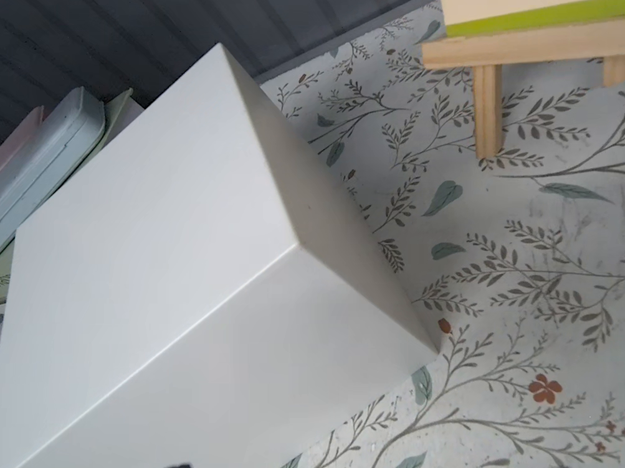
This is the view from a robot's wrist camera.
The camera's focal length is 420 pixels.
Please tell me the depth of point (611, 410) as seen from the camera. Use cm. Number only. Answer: 18.1
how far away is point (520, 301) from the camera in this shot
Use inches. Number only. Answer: 9.0
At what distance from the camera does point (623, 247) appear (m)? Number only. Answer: 0.208
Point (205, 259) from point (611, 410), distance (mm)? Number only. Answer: 197
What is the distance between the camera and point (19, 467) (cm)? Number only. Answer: 17.9
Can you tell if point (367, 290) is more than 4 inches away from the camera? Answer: yes
